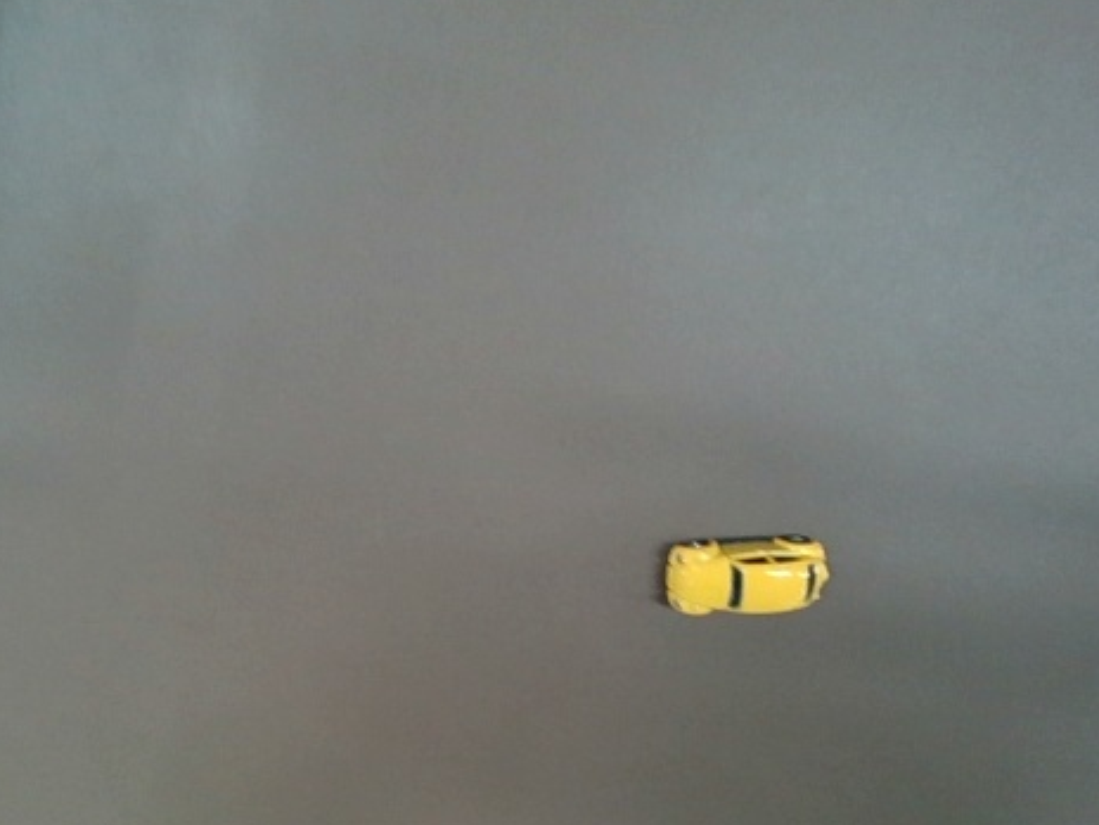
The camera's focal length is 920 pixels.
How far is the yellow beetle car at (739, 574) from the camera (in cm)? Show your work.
Real size ≈ 10.4 cm
Edges: (666, 577), (827, 572)
Size in the image = √((827 - 666)² + (577 - 572)²) = 161 px
Depth = focal length · real size / size in the image = 920 · 10.4 / 161 = 59.4 cm
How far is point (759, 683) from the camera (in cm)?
64.9
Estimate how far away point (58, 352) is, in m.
0.554
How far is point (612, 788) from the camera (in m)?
0.669
